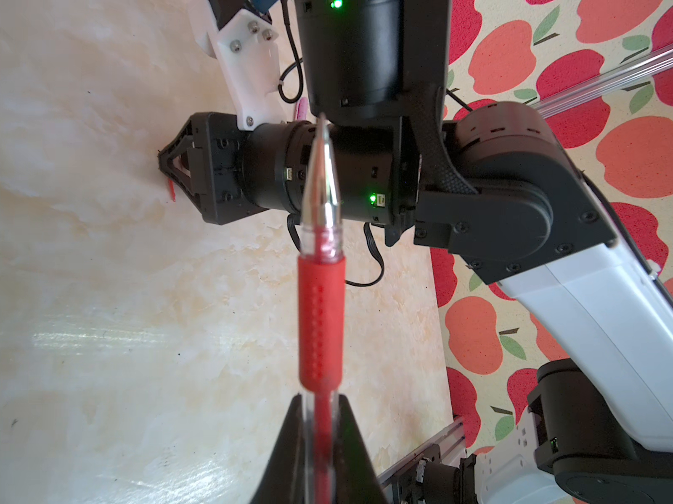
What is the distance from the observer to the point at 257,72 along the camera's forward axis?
19.6 cm

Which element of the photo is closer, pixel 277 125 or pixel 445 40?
pixel 445 40

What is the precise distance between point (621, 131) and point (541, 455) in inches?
31.16

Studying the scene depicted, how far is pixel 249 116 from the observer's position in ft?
0.621

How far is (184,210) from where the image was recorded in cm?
25.2

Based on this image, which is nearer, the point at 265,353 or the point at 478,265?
the point at 478,265

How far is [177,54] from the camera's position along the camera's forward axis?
0.905 ft

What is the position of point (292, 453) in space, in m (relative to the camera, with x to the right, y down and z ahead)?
(-0.011, 0.045, 0.068)

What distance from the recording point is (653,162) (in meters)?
0.671

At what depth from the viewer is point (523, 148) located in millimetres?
127

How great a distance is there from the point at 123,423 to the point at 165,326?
6.5cm

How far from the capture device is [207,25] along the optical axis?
0.174 m

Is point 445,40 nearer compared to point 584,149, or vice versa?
point 445,40

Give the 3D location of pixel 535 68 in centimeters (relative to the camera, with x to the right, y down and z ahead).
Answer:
(48.0, -41.7, 71.2)

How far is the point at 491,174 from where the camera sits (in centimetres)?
13.2

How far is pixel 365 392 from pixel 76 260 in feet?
1.271

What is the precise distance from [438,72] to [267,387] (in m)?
0.288

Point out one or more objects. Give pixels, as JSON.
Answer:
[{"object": "red pen", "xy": [321, 318]}]
